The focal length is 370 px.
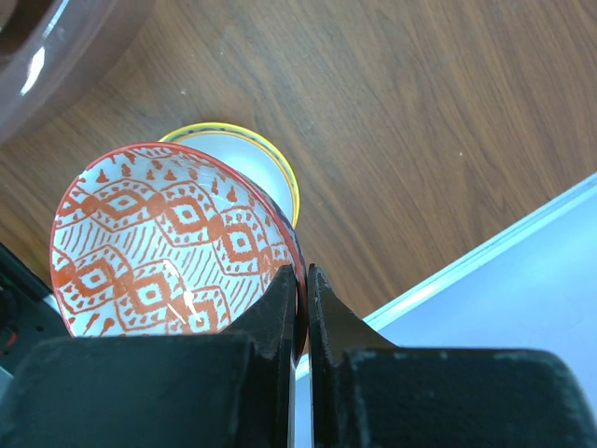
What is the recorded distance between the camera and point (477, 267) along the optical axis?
0.417 m

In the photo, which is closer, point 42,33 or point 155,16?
point 42,33

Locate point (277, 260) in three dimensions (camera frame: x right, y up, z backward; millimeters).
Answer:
(-13, -14, -168)

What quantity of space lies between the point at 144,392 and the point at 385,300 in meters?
0.380

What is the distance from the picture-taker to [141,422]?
30 mm

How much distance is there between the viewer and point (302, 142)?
323 mm

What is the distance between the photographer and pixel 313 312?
9.5 cm

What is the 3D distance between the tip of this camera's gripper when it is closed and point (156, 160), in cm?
7.2

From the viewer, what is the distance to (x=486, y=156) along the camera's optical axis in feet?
1.165

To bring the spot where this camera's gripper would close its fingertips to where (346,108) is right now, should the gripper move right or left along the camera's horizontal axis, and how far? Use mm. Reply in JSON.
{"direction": "right", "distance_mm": 37}

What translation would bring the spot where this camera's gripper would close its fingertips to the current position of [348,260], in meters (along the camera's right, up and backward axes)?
(0.044, -0.013, -0.220)

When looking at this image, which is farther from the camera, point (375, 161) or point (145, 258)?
point (375, 161)

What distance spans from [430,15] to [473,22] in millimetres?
40

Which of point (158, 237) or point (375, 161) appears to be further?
point (375, 161)

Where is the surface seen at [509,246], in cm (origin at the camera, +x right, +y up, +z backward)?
(23.0, -1.9, -41.2)

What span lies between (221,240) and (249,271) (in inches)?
0.79

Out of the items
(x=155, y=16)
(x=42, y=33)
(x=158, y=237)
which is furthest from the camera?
(x=155, y=16)

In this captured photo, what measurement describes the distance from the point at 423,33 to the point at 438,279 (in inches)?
9.70

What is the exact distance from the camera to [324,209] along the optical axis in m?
0.347

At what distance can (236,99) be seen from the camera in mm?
303

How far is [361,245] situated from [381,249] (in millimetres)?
22

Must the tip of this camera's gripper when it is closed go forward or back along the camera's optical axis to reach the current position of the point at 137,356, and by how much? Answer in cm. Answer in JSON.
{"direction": "back", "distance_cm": 11.6}

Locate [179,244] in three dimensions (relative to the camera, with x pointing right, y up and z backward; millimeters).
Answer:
(-62, -7, -179)

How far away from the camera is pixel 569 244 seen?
0.395m

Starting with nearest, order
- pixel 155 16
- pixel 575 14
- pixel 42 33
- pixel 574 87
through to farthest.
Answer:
pixel 42 33, pixel 155 16, pixel 575 14, pixel 574 87

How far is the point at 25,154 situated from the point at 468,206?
0.401 m

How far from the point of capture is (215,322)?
0.185m
